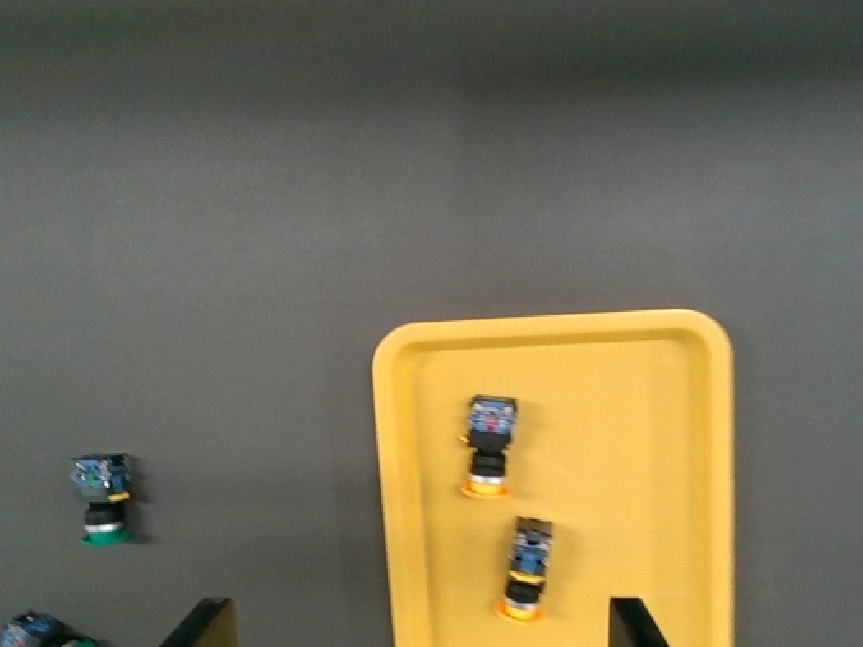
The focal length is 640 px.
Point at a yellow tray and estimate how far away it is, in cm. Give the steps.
Position in the image: (620, 452)
Edge pixels: (385, 531), (732, 515)
Apparent size = sqrt((732 - 385)^2 + (531 - 515)^2) = 347 px
Real size: about 26.9 cm
Distance from the camera = focal length * real size / apparent size = 640 * 26.9 / 347 = 49.6 cm
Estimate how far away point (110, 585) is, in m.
0.59
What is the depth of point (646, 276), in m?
0.49
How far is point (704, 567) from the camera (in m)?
0.50
